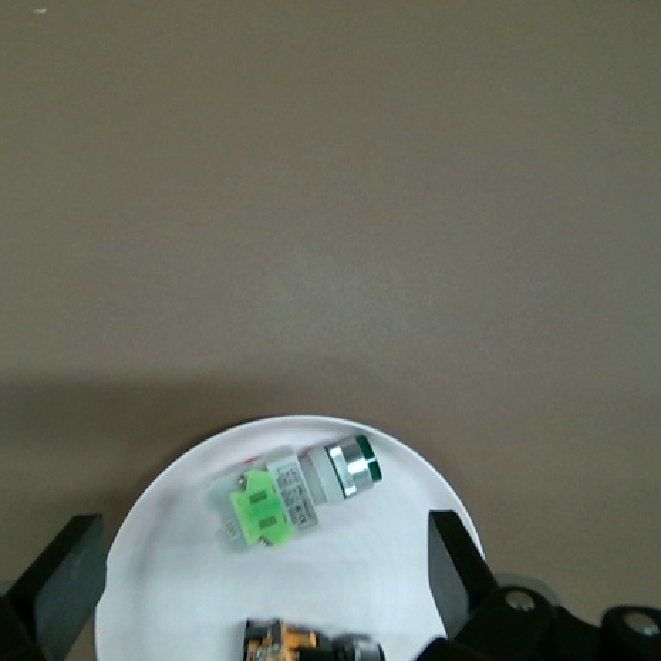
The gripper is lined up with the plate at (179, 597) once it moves 1.8 inches left and 3.3 inches down.
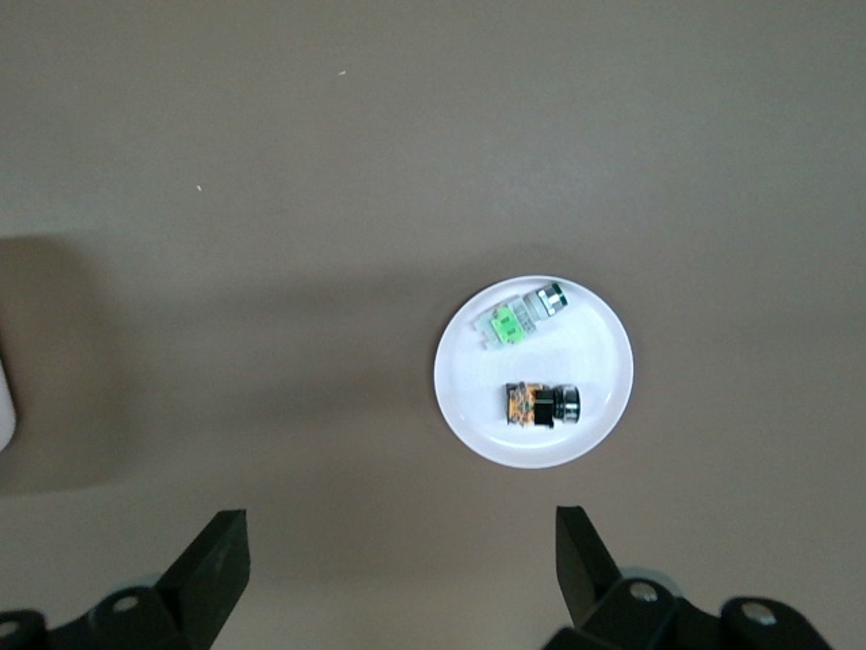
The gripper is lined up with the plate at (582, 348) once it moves 6.0 inches right and 0.0 inches up.
